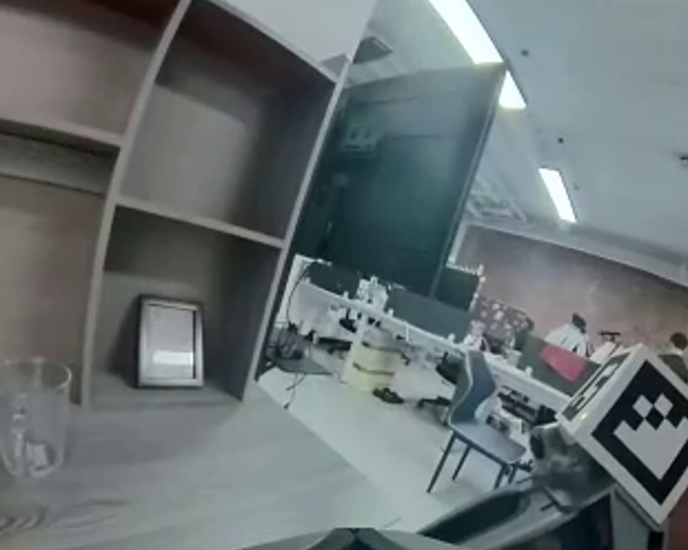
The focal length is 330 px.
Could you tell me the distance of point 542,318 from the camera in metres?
4.227

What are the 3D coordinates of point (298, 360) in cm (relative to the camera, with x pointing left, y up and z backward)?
(17.6, -32.3, -124.2)

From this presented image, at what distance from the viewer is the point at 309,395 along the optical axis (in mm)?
2601

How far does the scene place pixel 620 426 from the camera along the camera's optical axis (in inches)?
4.74

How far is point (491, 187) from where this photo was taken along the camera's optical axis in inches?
172.36

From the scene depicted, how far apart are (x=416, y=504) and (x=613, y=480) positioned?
1.824 metres

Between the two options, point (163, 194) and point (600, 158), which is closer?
point (163, 194)

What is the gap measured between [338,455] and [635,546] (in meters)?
0.420

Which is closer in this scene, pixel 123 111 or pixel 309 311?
pixel 123 111

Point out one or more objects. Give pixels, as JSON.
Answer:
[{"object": "clear glass", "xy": [29, 418]}]

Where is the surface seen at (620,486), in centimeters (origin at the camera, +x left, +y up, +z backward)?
(-13.1, -9.0, -10.7)

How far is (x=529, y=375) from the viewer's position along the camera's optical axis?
1.930 meters

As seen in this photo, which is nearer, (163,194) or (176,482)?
(176,482)

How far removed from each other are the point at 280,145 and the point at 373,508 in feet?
1.997

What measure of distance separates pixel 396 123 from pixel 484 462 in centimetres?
246.0

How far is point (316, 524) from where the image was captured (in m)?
0.287

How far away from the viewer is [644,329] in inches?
134.48

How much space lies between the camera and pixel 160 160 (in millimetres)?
501
